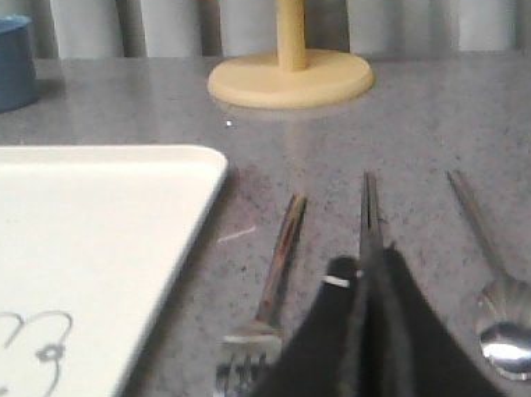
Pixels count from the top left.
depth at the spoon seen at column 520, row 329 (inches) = 11.3
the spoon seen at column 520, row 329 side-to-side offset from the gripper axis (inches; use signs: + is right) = 2.5
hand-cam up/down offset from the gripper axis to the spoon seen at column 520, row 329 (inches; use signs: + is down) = 4.4
